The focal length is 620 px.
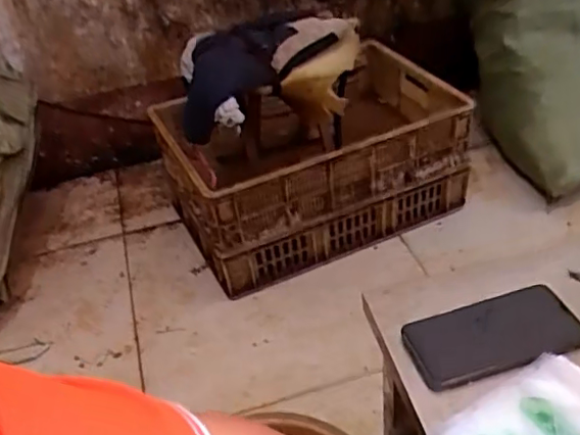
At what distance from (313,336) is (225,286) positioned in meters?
0.241

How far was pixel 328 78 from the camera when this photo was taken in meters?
1.209

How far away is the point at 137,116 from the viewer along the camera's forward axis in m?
1.869

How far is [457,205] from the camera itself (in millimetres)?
1494

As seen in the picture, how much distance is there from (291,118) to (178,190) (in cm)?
31.9

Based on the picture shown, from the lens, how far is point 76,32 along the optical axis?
172.2 cm

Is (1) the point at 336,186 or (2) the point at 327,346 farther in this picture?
(1) the point at 336,186

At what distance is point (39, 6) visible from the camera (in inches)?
64.49

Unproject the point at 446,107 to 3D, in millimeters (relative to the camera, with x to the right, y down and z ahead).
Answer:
(371, -256, 1484)

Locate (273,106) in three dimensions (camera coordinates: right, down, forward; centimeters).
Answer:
(-3.6, -24.0, 138.4)

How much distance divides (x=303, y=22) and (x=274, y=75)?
0.464 feet

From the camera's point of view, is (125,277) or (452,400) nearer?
(452,400)

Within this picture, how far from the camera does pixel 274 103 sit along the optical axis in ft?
4.483

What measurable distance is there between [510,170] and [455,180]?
320mm

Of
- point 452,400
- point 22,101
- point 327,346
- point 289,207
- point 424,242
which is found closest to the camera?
point 452,400

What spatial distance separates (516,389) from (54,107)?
5.466 feet

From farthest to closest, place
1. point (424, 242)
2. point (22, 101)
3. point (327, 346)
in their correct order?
point (22, 101), point (424, 242), point (327, 346)

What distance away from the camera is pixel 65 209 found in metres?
1.745

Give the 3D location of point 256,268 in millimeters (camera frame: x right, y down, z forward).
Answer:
(-70, 109, 1306)

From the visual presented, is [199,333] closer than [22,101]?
Yes

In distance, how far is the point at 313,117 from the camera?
128.4 centimetres

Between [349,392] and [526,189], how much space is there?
0.730 metres

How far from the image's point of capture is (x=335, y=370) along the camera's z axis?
114.7 cm
